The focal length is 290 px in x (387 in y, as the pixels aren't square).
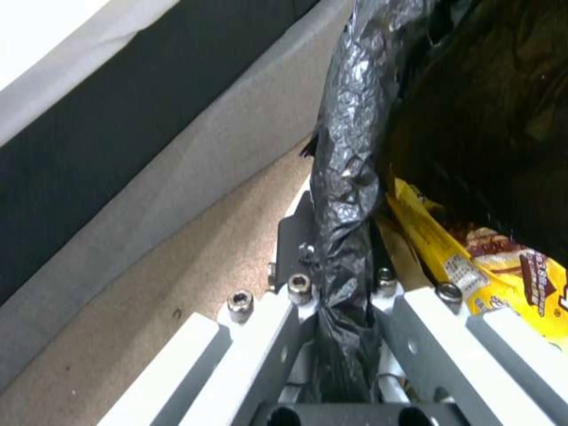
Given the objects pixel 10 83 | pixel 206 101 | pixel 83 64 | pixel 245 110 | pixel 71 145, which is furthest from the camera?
pixel 245 110

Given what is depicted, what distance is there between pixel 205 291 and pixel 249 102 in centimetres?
26.3

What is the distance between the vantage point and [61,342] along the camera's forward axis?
51.1 centimetres

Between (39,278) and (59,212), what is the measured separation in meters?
0.193

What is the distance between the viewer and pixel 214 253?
537 mm

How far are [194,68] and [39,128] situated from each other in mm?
190

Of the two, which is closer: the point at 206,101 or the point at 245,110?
the point at 206,101

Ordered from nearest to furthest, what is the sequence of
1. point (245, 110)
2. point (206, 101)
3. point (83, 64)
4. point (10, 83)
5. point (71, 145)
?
point (10, 83) → point (83, 64) → point (71, 145) → point (206, 101) → point (245, 110)

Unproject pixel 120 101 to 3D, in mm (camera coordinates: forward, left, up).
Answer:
(339, 198, 103)

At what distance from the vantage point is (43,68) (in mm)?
247

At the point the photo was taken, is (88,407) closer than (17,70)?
No

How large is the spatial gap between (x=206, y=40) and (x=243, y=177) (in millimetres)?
238

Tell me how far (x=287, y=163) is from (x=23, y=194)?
429 millimetres

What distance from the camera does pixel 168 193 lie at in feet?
1.689

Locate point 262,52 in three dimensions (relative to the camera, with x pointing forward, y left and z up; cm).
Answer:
(48.0, 3.8, 20.7)

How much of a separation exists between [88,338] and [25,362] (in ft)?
0.374

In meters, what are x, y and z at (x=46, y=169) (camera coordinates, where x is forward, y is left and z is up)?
(0.305, 0.261, 0.037)

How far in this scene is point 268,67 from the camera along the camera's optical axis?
0.486 m

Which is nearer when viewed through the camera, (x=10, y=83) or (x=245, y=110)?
(x=10, y=83)

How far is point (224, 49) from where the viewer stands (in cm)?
42.5

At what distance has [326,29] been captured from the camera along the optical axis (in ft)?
1.751

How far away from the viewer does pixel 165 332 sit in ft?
1.572

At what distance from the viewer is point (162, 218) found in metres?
0.541
